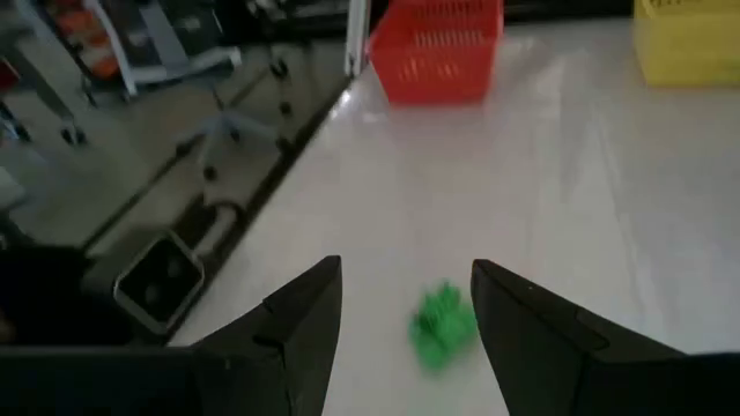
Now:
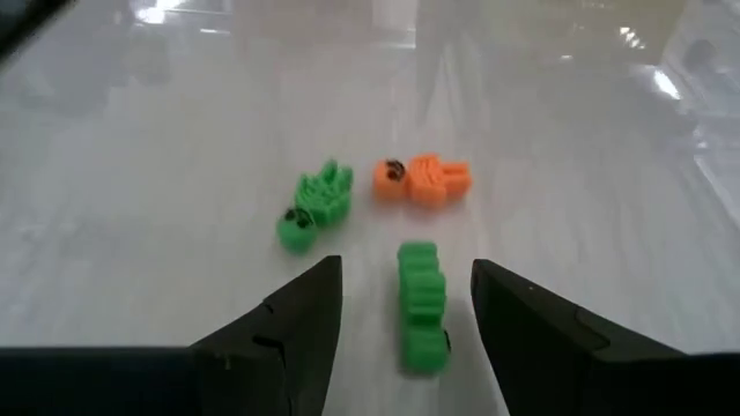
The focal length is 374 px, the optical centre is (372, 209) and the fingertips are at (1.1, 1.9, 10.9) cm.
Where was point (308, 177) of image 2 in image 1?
[429, 295]
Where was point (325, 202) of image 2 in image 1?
[439, 314]
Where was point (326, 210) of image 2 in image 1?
[439, 320]
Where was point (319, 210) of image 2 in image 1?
[434, 320]
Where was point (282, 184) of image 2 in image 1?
[410, 291]
